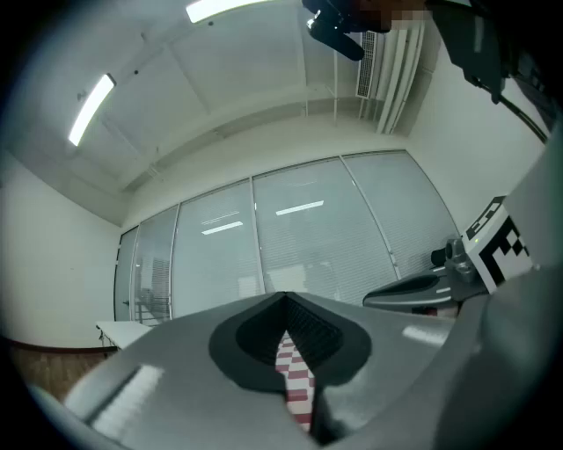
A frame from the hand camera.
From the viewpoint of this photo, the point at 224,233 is 1.21 m away.
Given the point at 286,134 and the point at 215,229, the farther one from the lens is the point at 286,134.
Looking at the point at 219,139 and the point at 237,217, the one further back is the point at 219,139.
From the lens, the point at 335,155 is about 1.38 m away.
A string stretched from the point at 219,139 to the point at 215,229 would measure 1.68 m.
